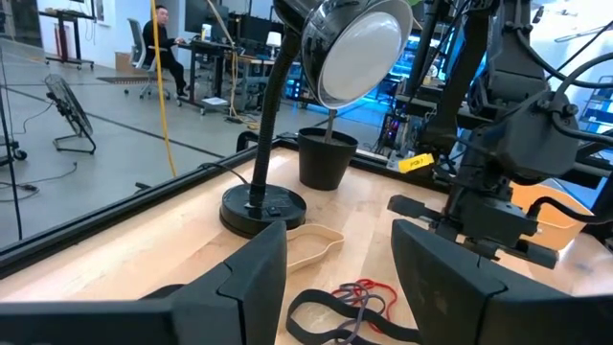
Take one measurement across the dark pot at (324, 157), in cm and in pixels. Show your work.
True span ≈ 9.4 cm
Opposite edges: (299, 154), (348, 165)
Span in the image = √((348 - 299)² + (165 - 154)²) = 50 px
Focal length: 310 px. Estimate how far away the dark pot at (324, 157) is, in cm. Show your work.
Distance from the camera = focal length · true span / span in the image = 310 · 9.4 / 50 = 58.3 cm
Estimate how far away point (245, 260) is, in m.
0.075
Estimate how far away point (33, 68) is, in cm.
457.7
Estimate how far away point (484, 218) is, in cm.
31.1
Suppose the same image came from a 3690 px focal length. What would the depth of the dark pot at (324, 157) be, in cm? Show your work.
Distance from the camera = focal length · true span / span in the image = 3690 · 9.4 / 50 = 693.7 cm
